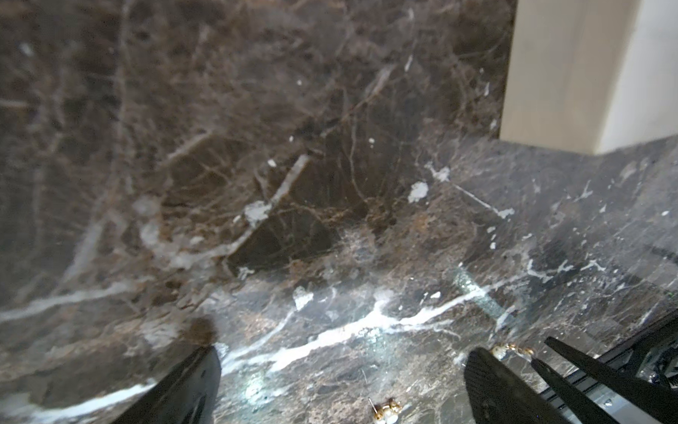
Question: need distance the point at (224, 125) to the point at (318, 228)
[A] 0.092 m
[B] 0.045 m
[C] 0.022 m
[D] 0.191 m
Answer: B

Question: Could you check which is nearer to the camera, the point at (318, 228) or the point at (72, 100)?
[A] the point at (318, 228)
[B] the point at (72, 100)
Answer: B

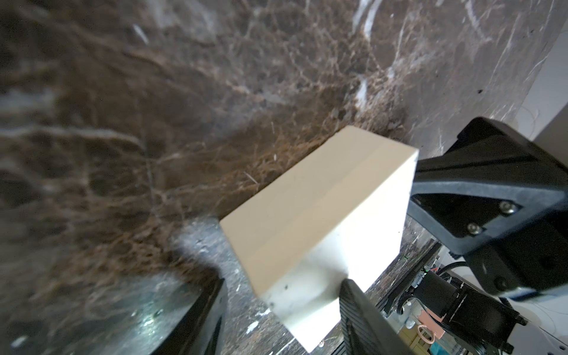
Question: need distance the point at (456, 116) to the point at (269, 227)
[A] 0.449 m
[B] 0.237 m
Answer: B

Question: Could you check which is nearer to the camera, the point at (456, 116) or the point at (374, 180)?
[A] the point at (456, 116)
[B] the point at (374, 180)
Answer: B

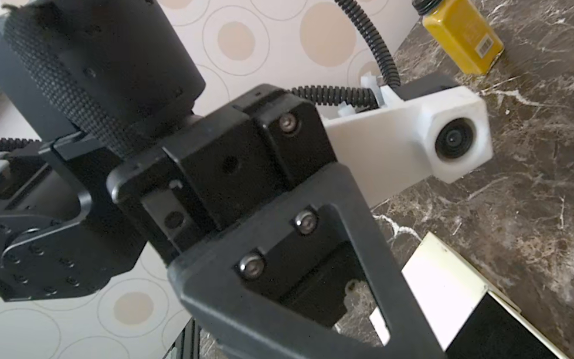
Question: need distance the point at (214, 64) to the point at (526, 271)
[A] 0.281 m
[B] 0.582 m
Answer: B

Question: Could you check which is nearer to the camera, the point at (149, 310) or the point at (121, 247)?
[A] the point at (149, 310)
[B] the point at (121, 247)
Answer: B

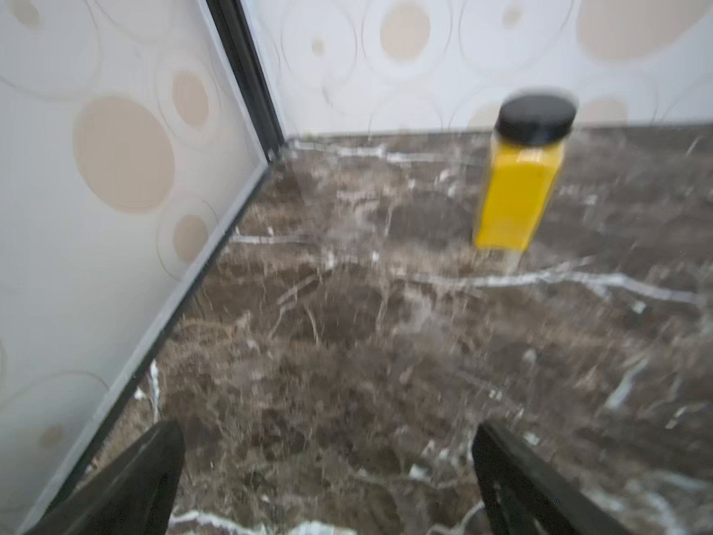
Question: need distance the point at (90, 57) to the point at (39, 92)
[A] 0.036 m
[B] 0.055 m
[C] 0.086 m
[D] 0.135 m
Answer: B

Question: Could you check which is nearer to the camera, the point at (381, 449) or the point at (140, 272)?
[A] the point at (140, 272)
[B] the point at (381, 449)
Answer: B

